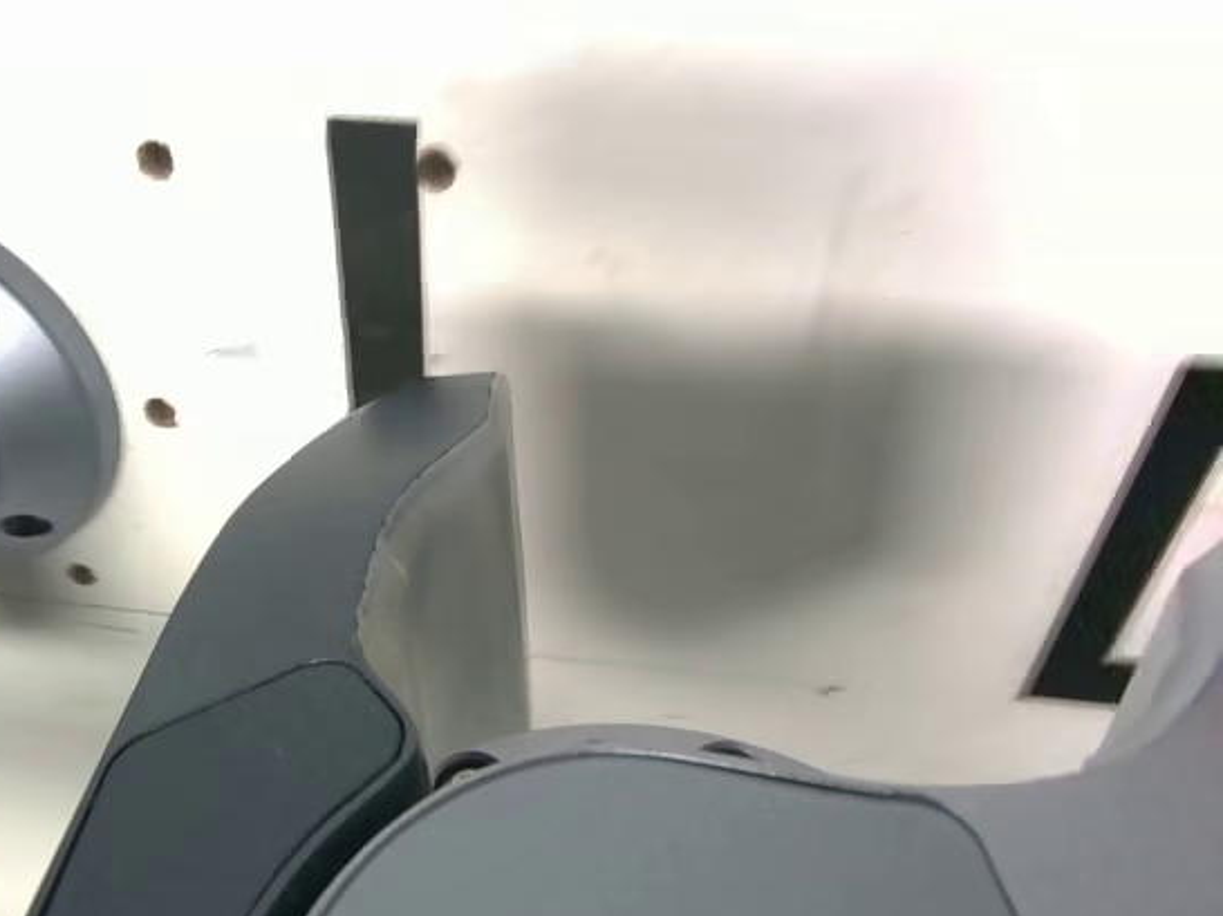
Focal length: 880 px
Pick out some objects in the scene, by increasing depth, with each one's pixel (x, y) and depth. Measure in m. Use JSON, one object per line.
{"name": "black tape strip", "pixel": [372, 164], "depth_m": 0.190}
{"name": "black tape strip", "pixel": [1181, 449], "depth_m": 0.202}

